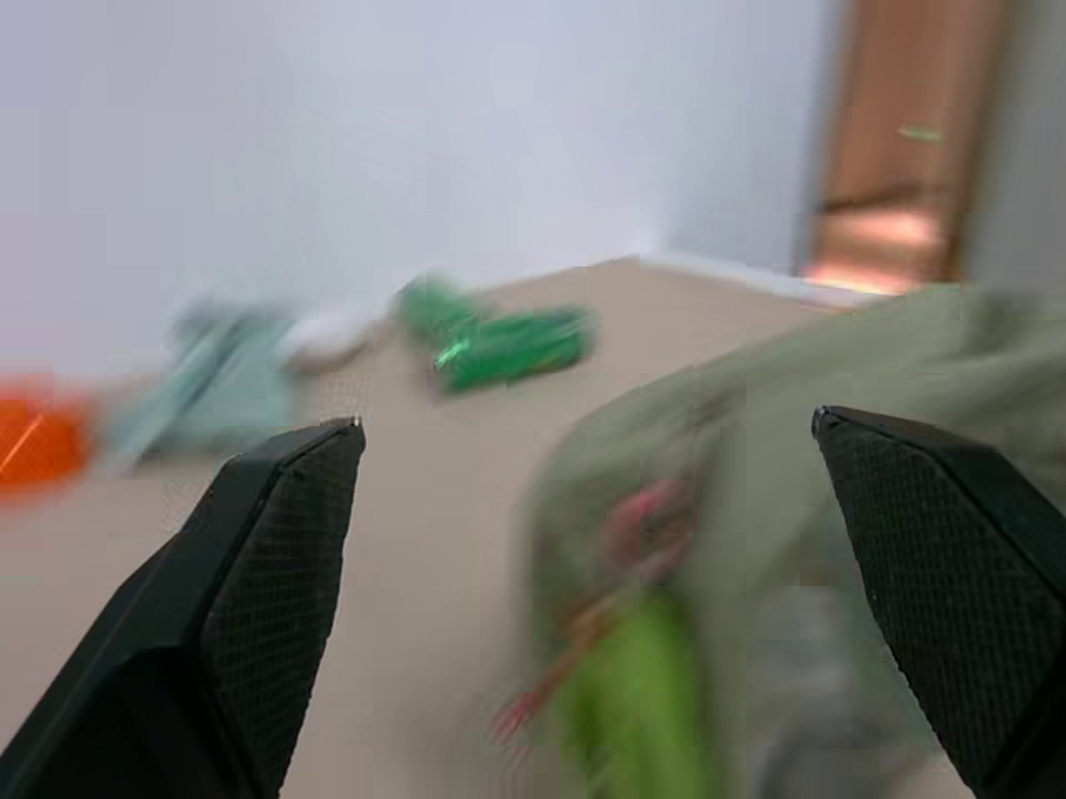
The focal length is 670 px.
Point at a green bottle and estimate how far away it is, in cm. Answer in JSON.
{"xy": [520, 345], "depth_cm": 57.0}
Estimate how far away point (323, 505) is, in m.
0.086
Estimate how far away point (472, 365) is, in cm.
54.8
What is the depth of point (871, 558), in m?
0.089
